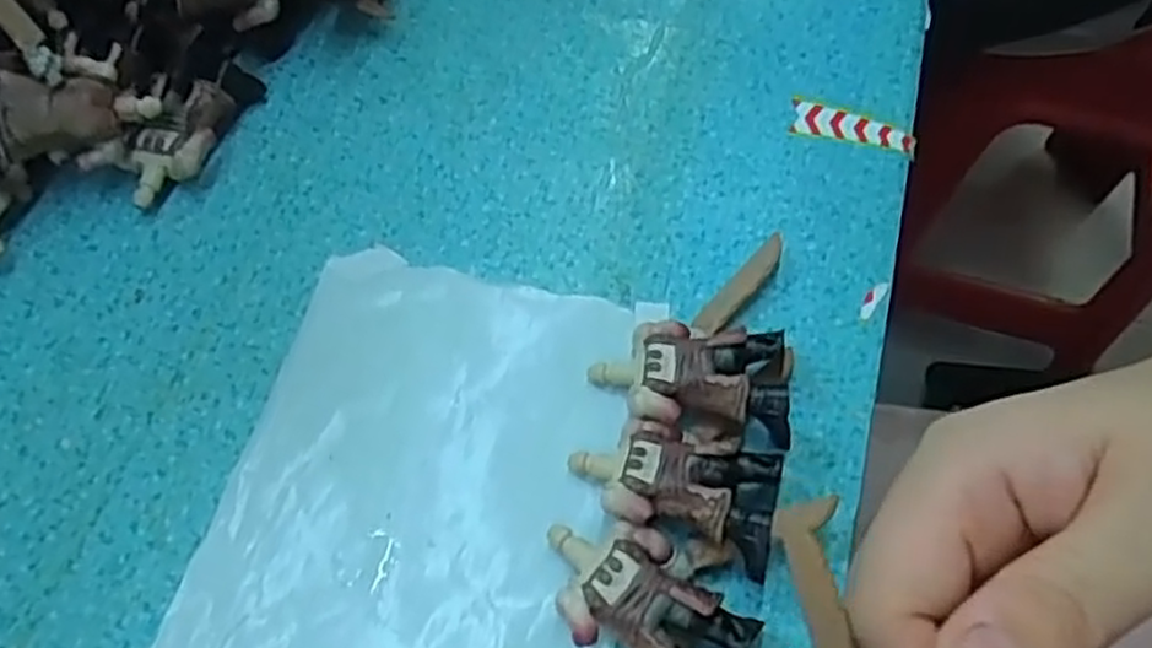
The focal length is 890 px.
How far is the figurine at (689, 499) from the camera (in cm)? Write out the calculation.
Opposite edges: (569, 467), (779, 500)
Real size ~ 6.1 cm
Apparent size = sqrt((779 - 569)**2 + (500 - 467)**2) = 213 px
Depth = focal length * real size / apparent size = 890 * 6.1 / 213 = 25.5 cm
